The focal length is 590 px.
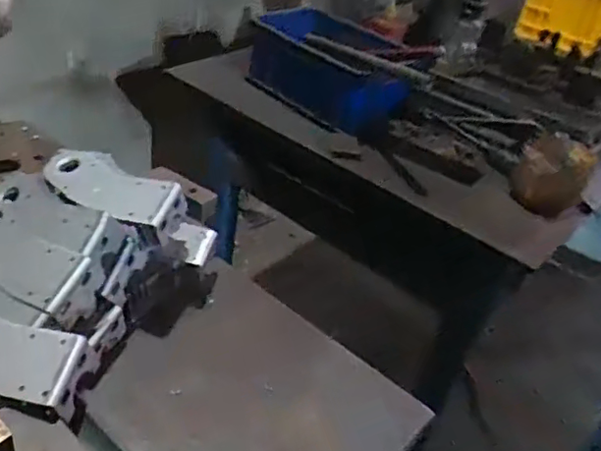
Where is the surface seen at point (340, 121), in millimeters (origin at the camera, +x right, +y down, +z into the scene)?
(71, -191, 1091)

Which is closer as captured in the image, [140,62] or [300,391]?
[300,391]

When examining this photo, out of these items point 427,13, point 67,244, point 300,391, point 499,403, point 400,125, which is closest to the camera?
point 67,244

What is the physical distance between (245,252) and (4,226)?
1.481m

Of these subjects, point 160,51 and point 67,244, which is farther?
point 160,51

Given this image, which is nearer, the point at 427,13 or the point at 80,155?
the point at 80,155

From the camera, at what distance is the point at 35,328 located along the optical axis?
18.96 inches

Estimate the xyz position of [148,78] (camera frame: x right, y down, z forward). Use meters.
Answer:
(-0.407, -0.396, 1.542)

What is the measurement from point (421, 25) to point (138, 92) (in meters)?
0.762

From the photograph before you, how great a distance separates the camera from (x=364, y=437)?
22.85 inches

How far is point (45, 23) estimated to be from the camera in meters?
1.351

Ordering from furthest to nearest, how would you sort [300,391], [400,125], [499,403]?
[499,403], [400,125], [300,391]

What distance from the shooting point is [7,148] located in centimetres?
83.1

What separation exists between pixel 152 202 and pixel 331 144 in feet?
1.904

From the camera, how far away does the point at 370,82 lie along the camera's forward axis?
104.6cm

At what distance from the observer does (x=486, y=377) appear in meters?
1.430

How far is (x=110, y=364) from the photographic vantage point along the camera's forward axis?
585mm

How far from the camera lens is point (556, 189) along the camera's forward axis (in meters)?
0.962

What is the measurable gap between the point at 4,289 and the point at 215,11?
1.317 meters

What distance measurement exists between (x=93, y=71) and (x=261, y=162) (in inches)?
19.71

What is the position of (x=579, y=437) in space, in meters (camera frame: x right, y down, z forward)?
(0.566, 0.433, 1.289)

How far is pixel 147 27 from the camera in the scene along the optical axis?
4.894 feet

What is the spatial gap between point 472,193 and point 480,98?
0.231 m
